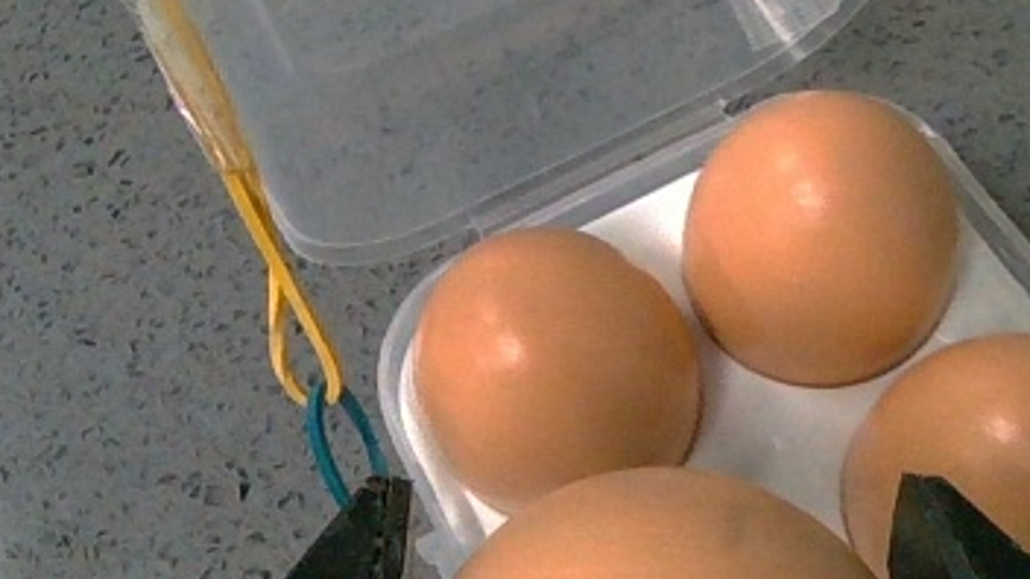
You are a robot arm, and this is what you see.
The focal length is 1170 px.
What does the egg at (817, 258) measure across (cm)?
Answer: 4.1
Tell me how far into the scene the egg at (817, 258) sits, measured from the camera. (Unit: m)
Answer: 0.166
